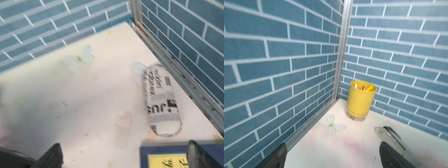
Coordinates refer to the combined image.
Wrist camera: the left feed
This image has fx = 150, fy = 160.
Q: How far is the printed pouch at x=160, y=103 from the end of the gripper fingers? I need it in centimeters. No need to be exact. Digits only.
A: 23
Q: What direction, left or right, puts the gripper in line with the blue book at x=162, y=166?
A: right
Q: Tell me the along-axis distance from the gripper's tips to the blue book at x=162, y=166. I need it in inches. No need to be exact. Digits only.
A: 4
